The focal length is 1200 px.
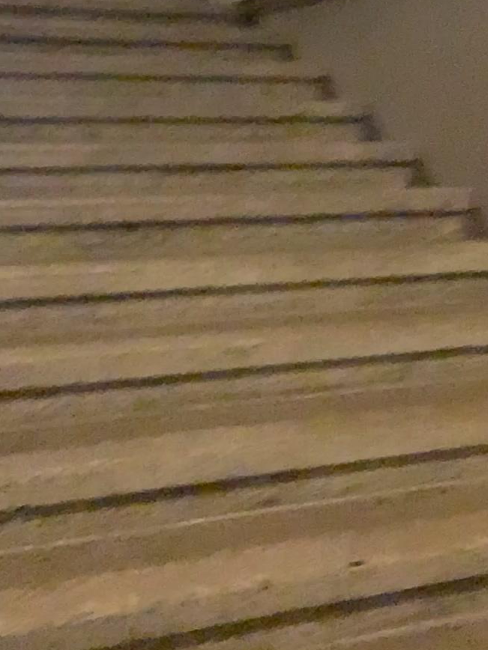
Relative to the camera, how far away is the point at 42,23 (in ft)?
15.5

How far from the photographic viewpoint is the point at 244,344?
2.96m

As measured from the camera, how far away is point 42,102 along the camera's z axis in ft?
13.0

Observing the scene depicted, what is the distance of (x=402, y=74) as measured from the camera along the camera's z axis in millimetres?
4038

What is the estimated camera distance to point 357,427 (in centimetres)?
272

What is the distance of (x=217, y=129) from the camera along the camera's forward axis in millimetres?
4016

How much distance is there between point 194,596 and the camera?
7.08 feet

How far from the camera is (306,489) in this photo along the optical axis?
2550 mm

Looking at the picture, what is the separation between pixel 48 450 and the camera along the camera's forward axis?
248 cm
